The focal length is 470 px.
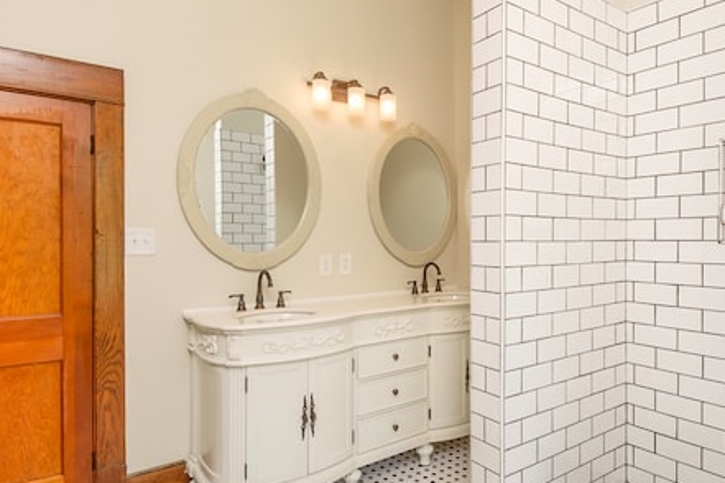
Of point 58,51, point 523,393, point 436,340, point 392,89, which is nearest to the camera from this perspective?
point 523,393

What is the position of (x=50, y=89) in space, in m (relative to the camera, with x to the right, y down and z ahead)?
(-1.27, -0.62, 2.05)

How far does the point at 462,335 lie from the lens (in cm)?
262

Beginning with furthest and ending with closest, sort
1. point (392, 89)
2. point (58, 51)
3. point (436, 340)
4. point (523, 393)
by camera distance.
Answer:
point (392, 89) > point (436, 340) > point (58, 51) > point (523, 393)

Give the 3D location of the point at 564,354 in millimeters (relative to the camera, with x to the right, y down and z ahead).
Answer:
(818, 454, 1848)

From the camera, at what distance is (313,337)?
6.95ft

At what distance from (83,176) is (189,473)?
1.43 meters

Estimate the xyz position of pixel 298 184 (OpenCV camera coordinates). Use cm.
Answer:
(-35, -31, 268)

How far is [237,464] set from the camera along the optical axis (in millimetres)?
1983

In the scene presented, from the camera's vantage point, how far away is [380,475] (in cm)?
244

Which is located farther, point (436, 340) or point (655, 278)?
point (436, 340)

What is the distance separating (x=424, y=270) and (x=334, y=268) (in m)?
0.64

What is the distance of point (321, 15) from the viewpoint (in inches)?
108

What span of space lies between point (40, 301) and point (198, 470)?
1001mm

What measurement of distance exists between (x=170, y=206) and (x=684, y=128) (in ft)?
7.52

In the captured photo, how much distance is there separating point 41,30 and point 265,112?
97 cm

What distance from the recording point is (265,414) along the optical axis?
2014 mm

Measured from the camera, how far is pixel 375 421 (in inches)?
92.8

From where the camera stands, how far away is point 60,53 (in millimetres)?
2093

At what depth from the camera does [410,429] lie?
246 centimetres

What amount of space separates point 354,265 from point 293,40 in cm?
131

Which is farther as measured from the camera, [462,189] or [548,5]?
[462,189]

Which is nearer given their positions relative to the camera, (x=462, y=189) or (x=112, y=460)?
(x=112, y=460)
